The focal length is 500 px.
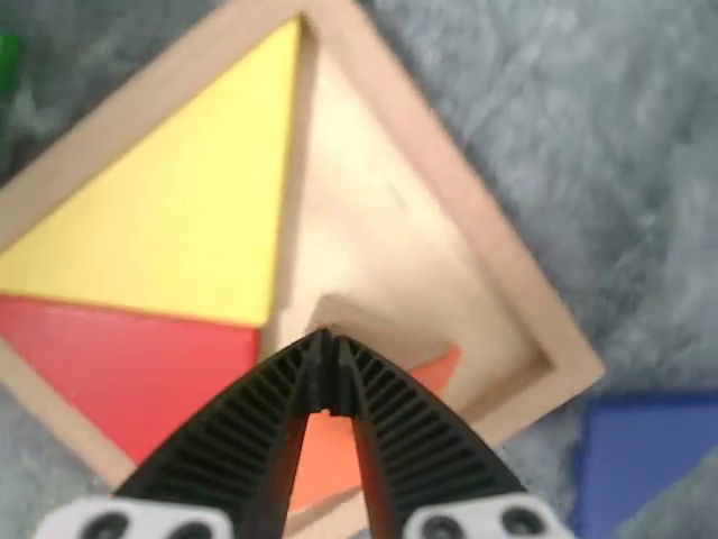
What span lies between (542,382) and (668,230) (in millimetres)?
47

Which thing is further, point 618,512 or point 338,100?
point 618,512

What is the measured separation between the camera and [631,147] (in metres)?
0.117

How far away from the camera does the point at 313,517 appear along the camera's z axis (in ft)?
0.453

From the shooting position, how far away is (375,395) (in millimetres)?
103

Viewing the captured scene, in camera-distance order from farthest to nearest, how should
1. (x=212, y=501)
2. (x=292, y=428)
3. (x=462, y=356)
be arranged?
1. (x=462, y=356)
2. (x=292, y=428)
3. (x=212, y=501)

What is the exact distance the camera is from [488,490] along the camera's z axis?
82 millimetres

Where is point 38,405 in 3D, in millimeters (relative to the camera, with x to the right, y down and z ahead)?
(-82, 33, 125)

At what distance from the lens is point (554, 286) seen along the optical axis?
12.6cm

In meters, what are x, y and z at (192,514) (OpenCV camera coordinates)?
(-0.025, 0.034, 0.071)

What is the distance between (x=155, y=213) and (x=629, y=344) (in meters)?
0.120

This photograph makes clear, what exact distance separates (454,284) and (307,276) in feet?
0.118

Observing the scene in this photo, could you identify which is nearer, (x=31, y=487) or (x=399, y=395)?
(x=399, y=395)

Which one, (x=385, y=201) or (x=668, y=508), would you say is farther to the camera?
(x=668, y=508)

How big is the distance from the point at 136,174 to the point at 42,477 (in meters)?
0.093

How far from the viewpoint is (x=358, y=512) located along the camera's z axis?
0.446 ft

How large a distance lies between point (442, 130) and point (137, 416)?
3.89 inches

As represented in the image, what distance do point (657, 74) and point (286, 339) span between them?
0.105m

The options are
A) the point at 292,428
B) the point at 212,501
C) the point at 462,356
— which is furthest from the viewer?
the point at 462,356

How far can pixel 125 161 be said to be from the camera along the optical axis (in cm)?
10.8

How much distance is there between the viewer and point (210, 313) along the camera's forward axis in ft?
0.385

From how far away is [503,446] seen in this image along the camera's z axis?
140mm

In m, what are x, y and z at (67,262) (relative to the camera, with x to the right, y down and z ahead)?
(-0.068, -0.002, 0.114)
